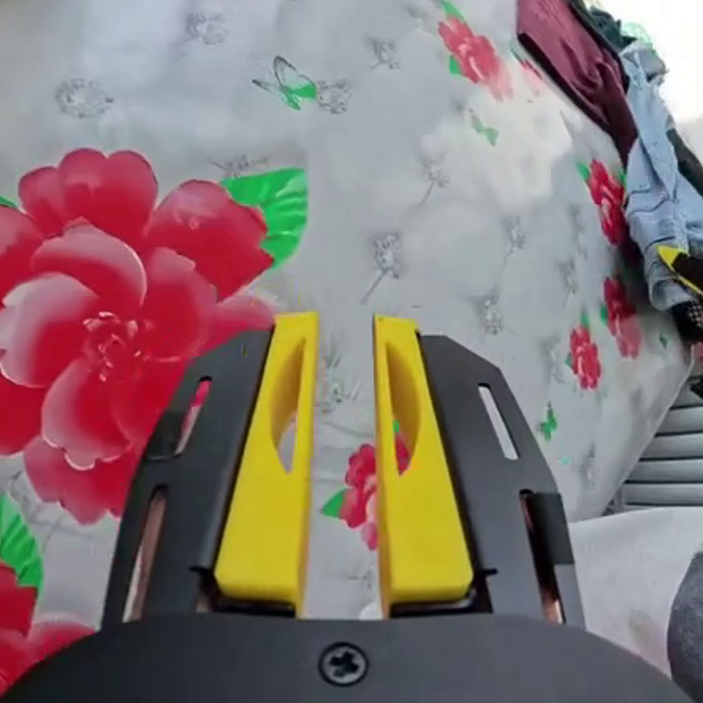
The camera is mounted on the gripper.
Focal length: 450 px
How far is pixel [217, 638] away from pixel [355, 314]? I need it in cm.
25.9 centimetres
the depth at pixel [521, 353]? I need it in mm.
407 millimetres
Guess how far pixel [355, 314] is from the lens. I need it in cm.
30.1 centimetres
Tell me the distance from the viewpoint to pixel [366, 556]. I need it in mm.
274 millimetres
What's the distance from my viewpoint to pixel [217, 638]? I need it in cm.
5.1 centimetres
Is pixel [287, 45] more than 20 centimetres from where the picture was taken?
Yep
